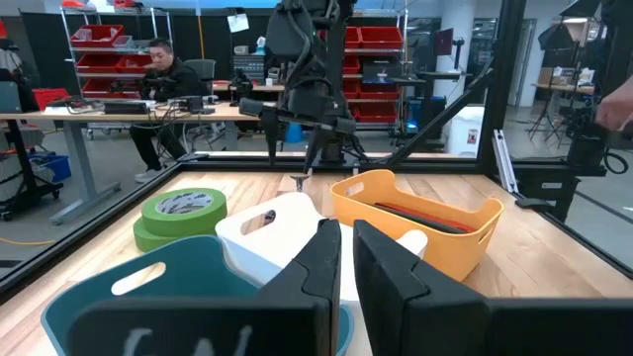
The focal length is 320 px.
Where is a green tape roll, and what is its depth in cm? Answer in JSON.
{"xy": [183, 213], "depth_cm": 45.1}
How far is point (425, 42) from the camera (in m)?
3.75
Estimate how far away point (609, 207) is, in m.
2.48
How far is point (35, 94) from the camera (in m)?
2.14
